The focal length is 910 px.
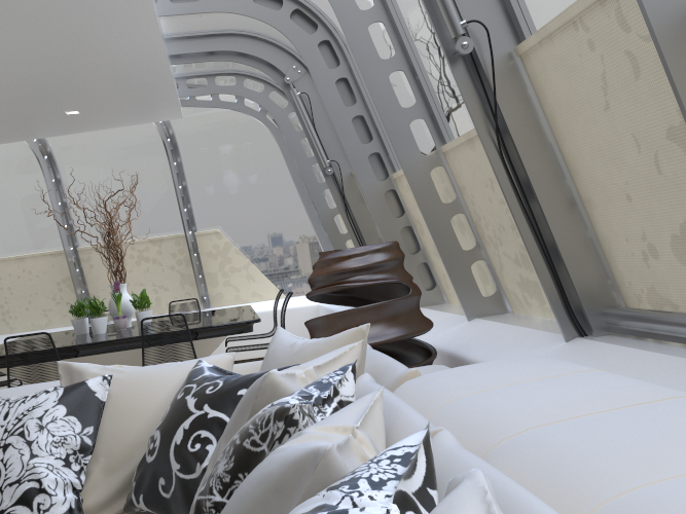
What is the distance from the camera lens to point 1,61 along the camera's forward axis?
6.78 meters

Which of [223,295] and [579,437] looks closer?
[579,437]

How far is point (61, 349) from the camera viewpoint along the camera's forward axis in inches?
291

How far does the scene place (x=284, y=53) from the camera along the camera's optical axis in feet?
26.7

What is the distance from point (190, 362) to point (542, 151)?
1.61 meters

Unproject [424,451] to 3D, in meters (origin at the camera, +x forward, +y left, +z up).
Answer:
(1.37, -0.12, -0.30)

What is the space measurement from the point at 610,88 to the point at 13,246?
10.4 metres

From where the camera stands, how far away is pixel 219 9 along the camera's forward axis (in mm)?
6616

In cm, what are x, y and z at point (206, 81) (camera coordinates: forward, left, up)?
(1007, 148, 190)

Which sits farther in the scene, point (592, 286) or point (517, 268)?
point (517, 268)

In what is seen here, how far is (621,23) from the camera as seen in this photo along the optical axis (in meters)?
2.75

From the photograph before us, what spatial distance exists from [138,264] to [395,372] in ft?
31.6

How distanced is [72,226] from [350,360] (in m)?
9.92

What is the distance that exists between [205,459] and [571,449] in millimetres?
1390

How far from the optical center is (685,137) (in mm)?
2677

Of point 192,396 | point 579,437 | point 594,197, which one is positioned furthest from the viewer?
point 594,197

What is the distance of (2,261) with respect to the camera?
39.4ft

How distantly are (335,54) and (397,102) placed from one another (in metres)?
1.75

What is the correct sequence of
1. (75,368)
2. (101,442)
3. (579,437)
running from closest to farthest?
(579,437) → (101,442) → (75,368)

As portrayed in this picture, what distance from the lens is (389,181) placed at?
676 cm

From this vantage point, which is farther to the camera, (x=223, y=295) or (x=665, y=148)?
(x=223, y=295)

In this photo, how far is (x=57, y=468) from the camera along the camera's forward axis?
280 cm

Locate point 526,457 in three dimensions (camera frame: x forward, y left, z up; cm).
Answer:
(149, -30, -33)
